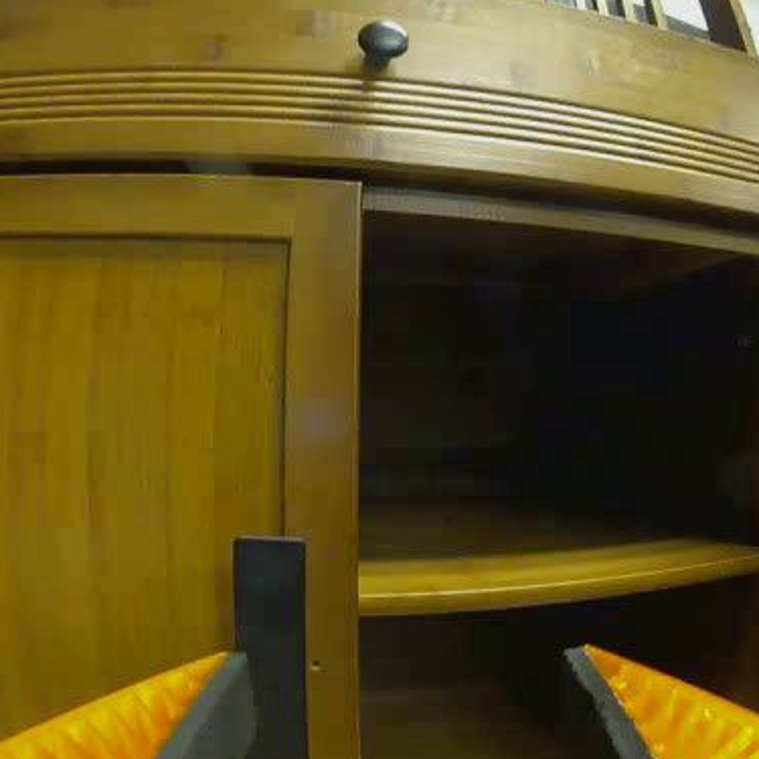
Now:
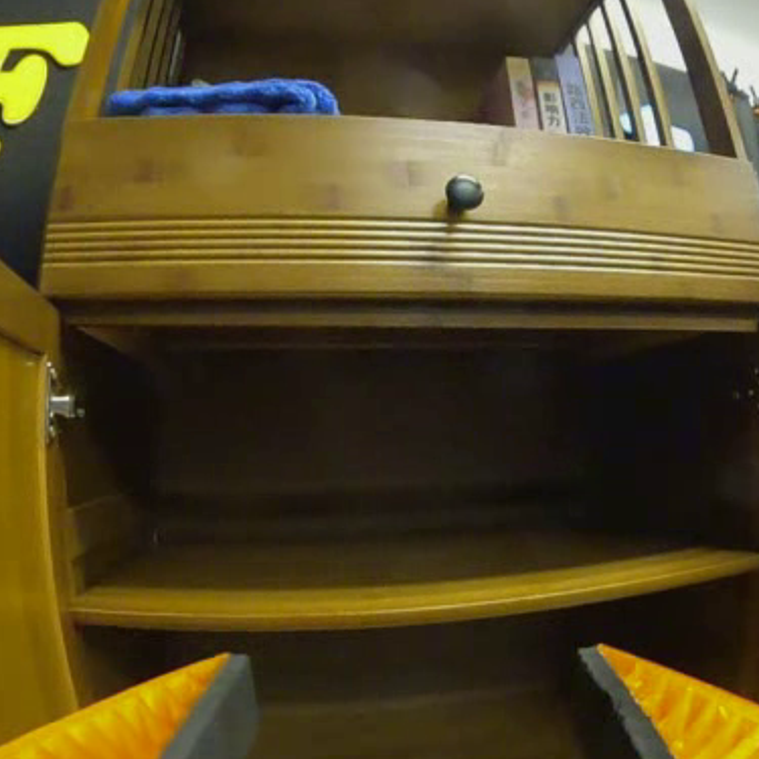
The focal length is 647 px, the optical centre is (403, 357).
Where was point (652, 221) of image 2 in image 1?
[640, 103]
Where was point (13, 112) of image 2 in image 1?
out of view
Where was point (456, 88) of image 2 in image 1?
hidden
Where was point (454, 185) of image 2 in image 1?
[372, 31]
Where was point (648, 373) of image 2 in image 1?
[633, 320]
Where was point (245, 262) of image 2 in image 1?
[95, 121]
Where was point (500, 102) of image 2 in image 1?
hidden
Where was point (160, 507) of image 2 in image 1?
hidden
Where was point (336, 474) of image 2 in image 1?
hidden
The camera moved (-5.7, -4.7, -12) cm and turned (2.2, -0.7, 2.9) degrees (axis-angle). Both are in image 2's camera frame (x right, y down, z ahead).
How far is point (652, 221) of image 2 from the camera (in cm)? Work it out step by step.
Match in image 1: (640, 103)
Lens distortion: too large to triangulate
Depth by eye ≈ 46.9 cm
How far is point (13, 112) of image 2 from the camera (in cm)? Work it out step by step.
Match in image 1: out of view, so can't triangulate
Depth by eye ≈ 81.1 cm
